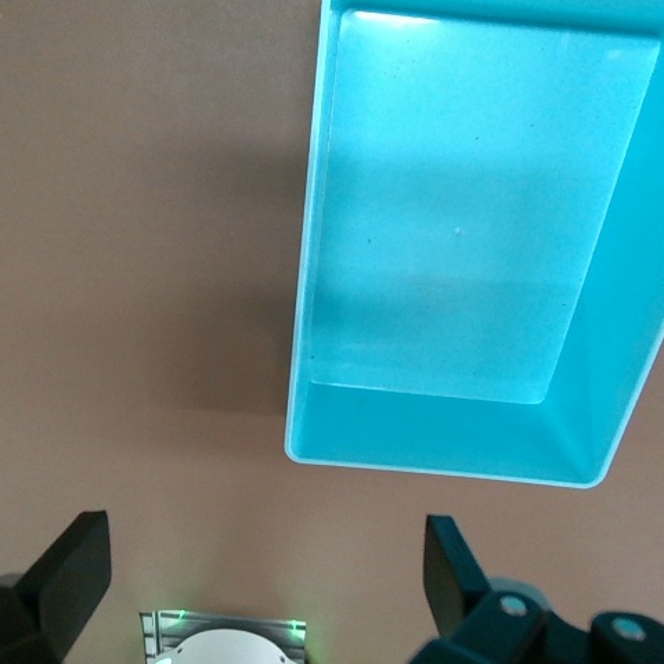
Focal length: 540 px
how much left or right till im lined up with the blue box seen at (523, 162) right 17.4 centimeters
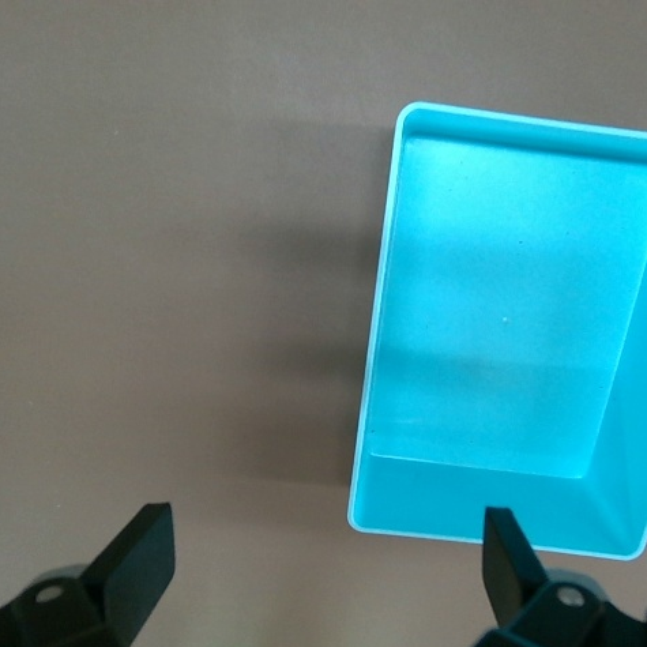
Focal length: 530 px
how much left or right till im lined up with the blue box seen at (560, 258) right 17.8 centimeters
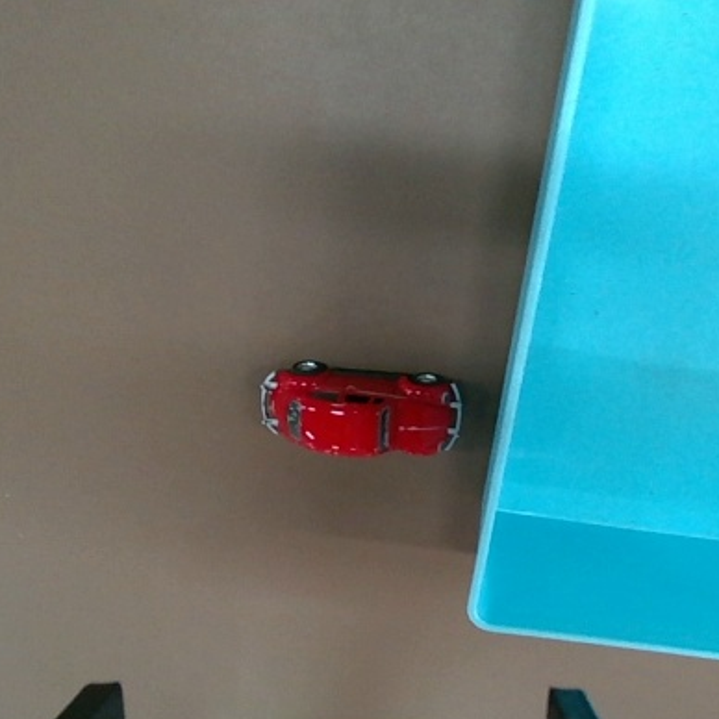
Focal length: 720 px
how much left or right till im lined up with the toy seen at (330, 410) left 1.9 centimeters
